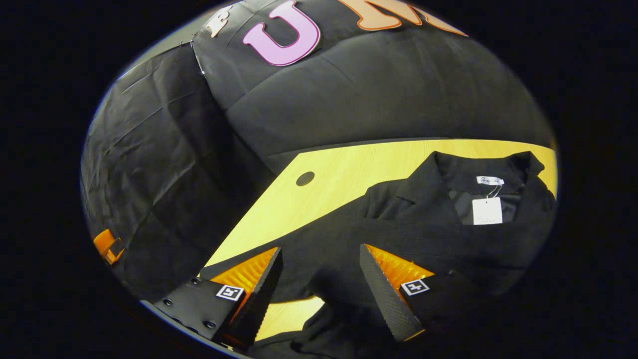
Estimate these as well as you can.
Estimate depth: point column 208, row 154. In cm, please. Approx. 63.1 cm
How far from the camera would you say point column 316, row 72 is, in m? Approx. 0.339 m
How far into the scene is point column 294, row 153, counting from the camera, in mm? Approx. 685 mm
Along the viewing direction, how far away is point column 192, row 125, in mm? Approx. 538 mm
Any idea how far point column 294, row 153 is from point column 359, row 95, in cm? Approx. 40.1 cm
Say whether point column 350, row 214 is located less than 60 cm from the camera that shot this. Yes
